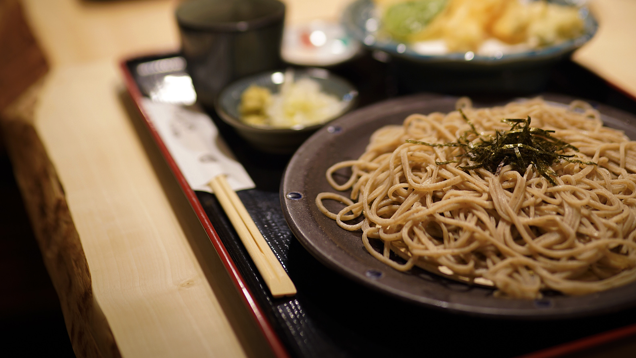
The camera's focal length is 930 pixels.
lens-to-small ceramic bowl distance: 26.1 inches
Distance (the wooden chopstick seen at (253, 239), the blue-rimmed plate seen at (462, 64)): 7.9 inches
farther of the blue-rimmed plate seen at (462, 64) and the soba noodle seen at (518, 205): The blue-rimmed plate
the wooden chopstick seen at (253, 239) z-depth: 21.0 inches
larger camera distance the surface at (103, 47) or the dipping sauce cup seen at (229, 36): The surface at (103, 47)
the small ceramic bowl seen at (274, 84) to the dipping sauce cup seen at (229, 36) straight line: 1.8 inches
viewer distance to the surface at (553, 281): 19.0 inches
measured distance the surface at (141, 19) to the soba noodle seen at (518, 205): 18.7 inches
